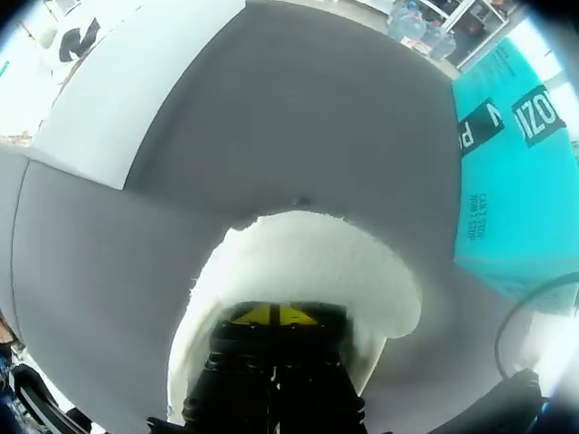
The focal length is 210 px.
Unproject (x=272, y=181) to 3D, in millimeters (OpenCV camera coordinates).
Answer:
(-12, -25, 147)

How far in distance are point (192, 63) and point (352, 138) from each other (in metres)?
0.17

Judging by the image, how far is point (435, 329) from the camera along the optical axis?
0.15m

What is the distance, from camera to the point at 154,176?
0.445ft

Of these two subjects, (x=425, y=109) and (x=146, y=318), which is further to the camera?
(x=425, y=109)

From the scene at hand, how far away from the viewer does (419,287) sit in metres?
0.15

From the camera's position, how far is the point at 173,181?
13.7 centimetres

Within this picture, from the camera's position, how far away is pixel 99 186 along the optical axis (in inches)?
4.99

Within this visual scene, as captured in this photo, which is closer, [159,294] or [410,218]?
[159,294]

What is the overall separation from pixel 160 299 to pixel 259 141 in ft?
0.47

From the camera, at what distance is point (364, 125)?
0.542 ft

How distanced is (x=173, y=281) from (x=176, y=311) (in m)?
0.02

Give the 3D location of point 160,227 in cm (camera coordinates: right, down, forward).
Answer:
(-9.4, 0.7, 13.2)

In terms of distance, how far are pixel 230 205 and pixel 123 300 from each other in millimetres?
122

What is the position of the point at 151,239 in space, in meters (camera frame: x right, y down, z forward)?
(-0.102, 0.016, 0.130)

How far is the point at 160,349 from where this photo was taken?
0.12 meters

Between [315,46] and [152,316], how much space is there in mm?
304

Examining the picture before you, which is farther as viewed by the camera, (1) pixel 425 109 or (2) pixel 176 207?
(1) pixel 425 109

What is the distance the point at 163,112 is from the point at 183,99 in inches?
0.85

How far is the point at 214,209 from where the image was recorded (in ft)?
0.46

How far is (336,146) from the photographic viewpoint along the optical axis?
0.16 m
